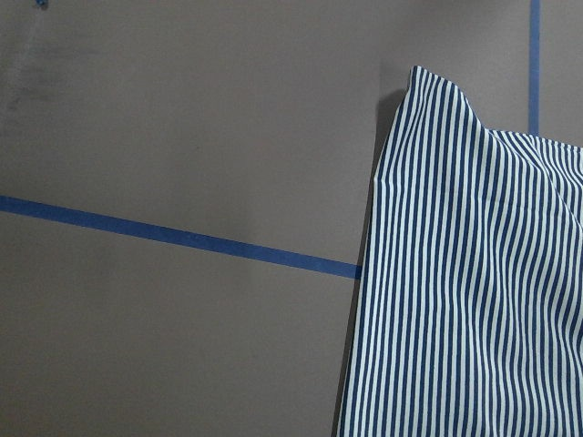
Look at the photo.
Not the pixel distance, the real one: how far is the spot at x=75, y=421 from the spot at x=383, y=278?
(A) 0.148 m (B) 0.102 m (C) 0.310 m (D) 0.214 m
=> (D)
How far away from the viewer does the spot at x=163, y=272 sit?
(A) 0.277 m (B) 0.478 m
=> (A)
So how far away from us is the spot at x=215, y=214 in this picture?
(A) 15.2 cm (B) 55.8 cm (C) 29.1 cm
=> (C)
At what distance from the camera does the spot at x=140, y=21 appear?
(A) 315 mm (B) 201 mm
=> (A)
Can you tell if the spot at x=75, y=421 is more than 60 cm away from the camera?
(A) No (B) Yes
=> (A)
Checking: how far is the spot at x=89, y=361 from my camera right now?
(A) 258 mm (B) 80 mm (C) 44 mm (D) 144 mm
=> (A)
